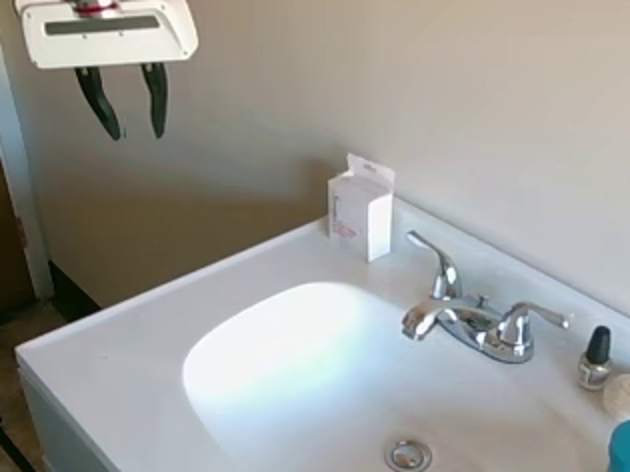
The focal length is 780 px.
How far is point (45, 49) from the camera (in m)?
0.914
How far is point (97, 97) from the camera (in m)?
0.948
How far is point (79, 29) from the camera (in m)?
0.897
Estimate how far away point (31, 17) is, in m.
0.894
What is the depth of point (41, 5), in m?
0.885
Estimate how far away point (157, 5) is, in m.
0.859
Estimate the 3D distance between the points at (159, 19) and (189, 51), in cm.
4.6
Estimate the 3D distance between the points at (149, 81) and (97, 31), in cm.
7.7
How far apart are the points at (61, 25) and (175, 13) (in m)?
0.143
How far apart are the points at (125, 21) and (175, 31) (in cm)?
6.1
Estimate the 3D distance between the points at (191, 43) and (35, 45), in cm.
18.7
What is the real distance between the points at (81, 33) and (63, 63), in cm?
4.8
